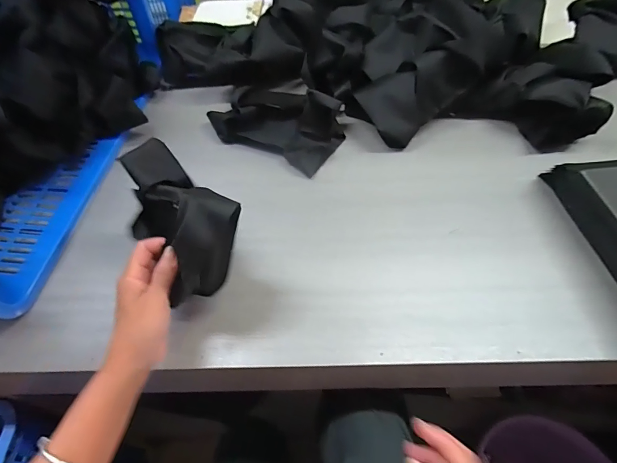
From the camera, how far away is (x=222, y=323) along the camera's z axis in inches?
17.12

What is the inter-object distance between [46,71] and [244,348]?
0.46m

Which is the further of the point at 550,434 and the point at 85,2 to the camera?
the point at 550,434

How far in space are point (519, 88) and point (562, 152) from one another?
123 millimetres

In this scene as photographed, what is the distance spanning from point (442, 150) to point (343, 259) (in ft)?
0.83

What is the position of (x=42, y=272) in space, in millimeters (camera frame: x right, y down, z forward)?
(-356, 54, 452)

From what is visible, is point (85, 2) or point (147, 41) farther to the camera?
point (147, 41)

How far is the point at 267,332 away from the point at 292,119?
343 mm

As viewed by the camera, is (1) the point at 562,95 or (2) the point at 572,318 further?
(1) the point at 562,95

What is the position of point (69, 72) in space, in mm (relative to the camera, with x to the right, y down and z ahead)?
(-353, -233, 502)

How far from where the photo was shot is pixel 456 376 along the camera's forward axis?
0.52 metres

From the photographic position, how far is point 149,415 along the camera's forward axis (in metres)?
0.95

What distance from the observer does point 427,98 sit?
584 millimetres

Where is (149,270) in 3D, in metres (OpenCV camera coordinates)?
(-0.171, 0.043, 0.374)

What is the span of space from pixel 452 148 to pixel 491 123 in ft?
0.35

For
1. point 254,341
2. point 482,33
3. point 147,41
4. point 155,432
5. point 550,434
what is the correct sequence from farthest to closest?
point 155,432
point 550,434
point 147,41
point 482,33
point 254,341

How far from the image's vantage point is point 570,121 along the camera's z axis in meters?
0.57

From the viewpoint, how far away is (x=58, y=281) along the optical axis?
48.9cm

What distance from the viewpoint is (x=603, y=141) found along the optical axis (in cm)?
61.1

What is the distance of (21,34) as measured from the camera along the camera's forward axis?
462 millimetres

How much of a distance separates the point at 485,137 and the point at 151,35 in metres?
0.65

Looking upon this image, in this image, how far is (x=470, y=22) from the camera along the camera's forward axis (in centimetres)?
64.0

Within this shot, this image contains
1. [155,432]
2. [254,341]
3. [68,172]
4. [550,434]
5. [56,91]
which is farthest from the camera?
[155,432]
